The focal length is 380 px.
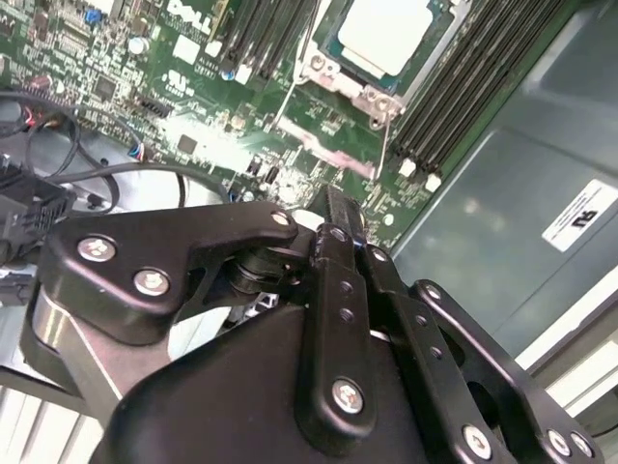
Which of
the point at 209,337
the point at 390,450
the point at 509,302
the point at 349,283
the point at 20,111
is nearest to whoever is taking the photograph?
the point at 390,450

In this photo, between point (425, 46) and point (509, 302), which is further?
point (425, 46)

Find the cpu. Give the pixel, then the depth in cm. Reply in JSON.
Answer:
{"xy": [386, 34], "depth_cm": 21.8}

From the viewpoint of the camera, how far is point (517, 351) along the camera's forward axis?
0.141m

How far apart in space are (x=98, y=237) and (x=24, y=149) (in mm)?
243

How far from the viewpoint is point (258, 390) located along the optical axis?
6.3 centimetres

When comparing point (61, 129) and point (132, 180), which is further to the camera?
point (132, 180)

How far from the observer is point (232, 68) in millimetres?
219

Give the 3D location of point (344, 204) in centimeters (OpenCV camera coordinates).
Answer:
(1.5, -1.0, 15.6)

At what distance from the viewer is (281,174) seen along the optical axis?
0.864ft

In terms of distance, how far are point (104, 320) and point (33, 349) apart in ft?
0.074

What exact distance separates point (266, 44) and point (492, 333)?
19.6 centimetres

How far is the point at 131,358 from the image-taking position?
64mm

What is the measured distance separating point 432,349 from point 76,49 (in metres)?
0.259

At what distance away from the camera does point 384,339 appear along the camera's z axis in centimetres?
9.3

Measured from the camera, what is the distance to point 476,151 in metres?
0.249

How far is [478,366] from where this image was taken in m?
0.103

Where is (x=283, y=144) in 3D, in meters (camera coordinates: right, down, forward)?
(-0.016, -0.057, 0.255)
